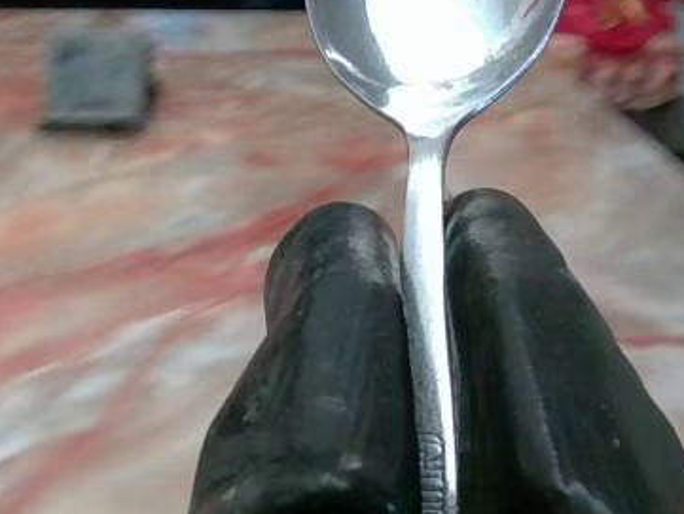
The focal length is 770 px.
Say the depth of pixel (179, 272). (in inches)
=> 12.9 in, roughly.
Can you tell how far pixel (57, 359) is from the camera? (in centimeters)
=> Around 27.6 cm.
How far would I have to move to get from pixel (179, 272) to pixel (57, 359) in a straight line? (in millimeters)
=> I get 68 mm.
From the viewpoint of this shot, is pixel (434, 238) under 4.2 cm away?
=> no
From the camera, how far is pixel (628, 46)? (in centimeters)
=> Close to 99.2 cm.
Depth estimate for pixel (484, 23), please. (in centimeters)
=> Depth: 11.8 cm.
